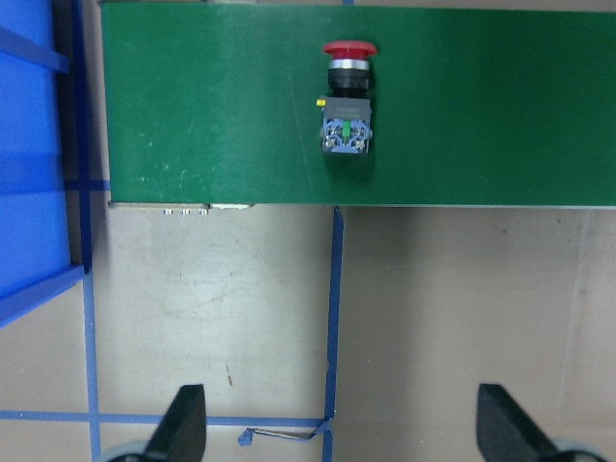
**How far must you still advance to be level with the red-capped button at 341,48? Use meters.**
approx. 0.190 m

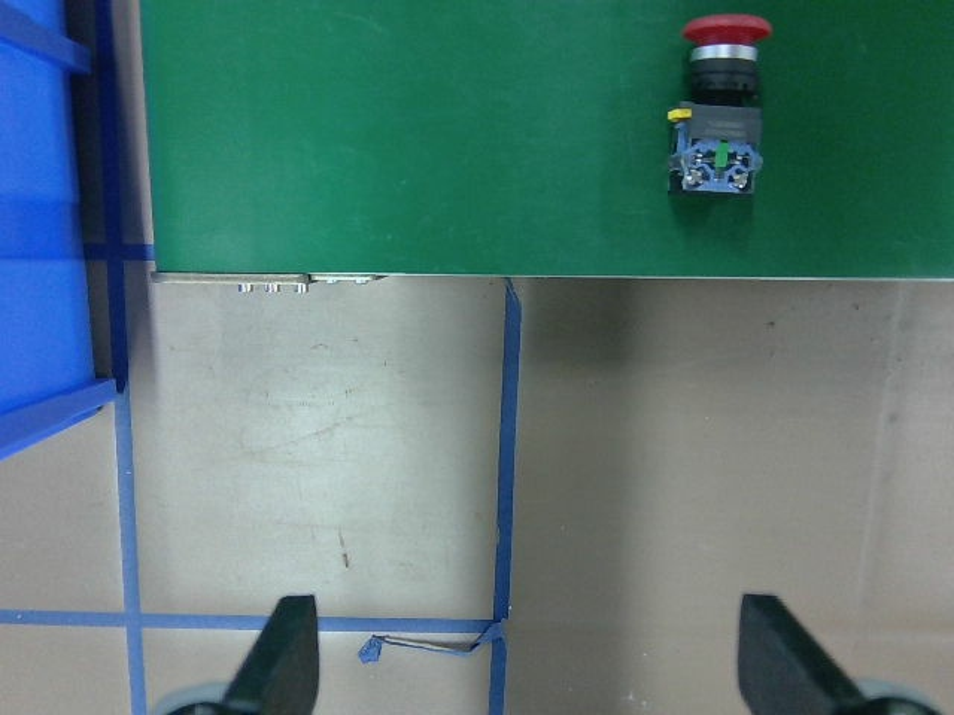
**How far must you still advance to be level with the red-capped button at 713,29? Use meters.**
approx. 0.182 m

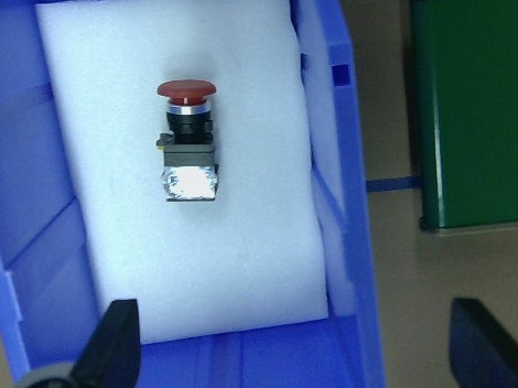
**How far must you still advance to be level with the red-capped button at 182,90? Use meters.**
approx. 0.166 m

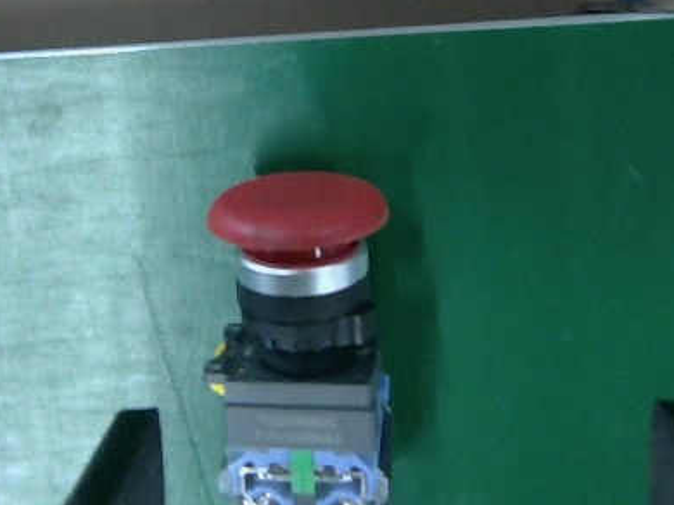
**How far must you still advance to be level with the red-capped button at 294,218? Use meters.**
approx. 0.018 m

